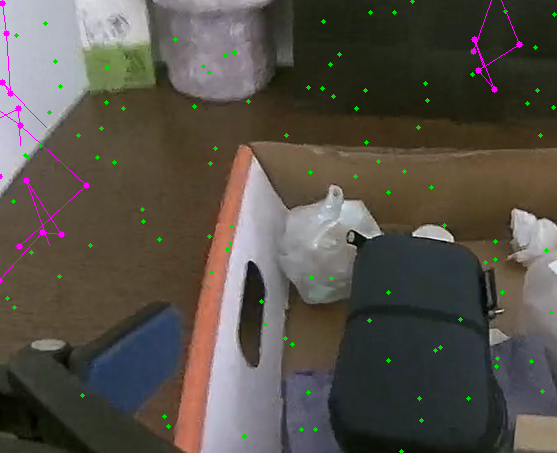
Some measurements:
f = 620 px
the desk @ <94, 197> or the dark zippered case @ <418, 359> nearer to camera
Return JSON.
{"value": "dark zippered case"}
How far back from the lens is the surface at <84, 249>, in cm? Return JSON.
{"value_cm": 42.8}
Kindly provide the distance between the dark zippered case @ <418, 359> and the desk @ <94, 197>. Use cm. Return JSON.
{"value_cm": 30.5}
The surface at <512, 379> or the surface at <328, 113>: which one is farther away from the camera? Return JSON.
{"value": "surface at <328, 113>"}
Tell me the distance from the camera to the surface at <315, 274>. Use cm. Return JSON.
{"value_cm": 33.9}
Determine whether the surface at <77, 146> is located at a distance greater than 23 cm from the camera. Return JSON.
{"value": true}
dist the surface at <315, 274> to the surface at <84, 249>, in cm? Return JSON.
{"value_cm": 18.2}
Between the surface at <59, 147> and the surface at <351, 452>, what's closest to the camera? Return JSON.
{"value": "surface at <351, 452>"}
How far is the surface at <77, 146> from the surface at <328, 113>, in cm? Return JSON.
{"value_cm": 23.3}
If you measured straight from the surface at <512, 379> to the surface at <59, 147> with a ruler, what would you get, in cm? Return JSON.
{"value_cm": 42.4}
